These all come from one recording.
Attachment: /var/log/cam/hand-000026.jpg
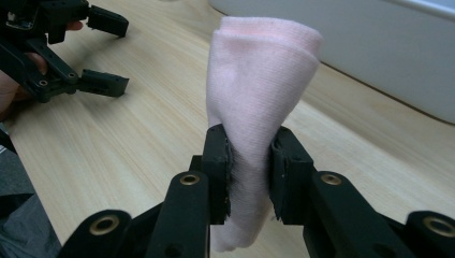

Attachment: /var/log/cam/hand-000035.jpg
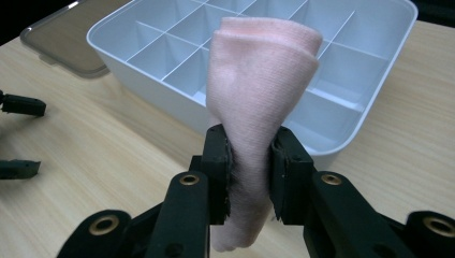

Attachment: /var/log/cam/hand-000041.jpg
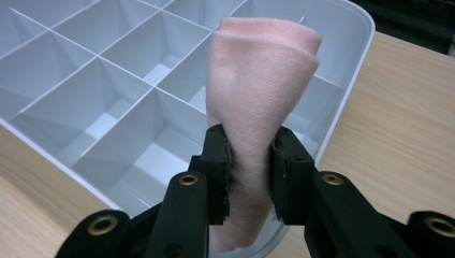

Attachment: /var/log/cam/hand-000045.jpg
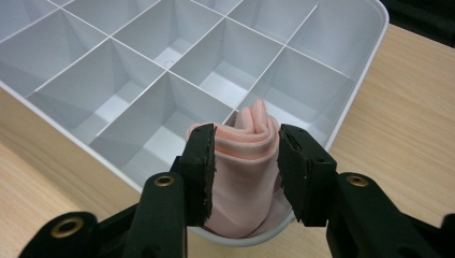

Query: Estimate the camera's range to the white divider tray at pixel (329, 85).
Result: 0.20 m.
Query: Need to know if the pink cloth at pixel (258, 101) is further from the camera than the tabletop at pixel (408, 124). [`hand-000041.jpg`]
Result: No.
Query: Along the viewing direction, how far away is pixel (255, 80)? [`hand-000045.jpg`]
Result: 0.25 m.
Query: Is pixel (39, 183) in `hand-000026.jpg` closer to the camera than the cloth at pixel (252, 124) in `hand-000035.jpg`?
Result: No.
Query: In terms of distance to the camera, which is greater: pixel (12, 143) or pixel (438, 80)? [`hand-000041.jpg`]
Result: Pixel (438, 80).
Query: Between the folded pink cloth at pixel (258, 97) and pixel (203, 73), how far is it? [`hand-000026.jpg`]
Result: 0.16 m.
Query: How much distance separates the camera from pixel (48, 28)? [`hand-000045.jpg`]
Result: 0.20 m.
